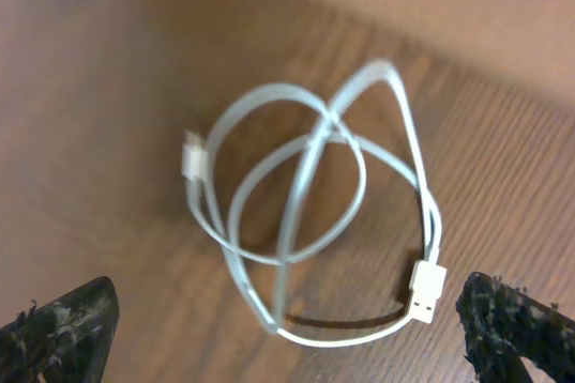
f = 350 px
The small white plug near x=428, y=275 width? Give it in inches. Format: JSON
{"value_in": 0.6}
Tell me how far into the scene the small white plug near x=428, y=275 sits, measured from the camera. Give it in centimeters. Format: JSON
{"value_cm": 17.6}
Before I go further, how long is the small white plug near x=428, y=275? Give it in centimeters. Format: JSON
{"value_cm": 2.9}
